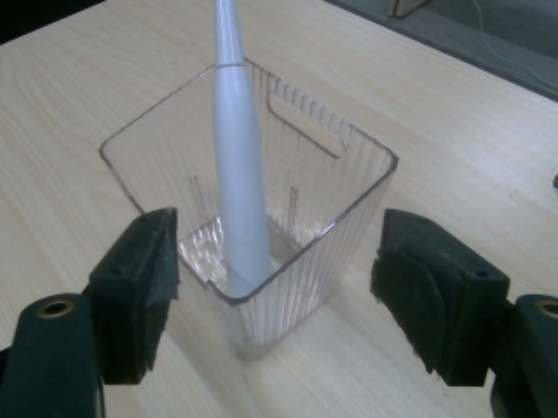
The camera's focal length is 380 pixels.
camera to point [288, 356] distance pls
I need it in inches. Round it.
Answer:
The camera is 9 in from point [288, 356].
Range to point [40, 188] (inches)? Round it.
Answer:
Maybe 12 in.
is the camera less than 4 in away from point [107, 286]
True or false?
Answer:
true
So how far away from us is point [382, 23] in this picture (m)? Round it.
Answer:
I'd estimate 1.56 m.
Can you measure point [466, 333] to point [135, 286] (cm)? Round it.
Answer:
It comes to 6 cm.
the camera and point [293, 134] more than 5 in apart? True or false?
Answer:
true
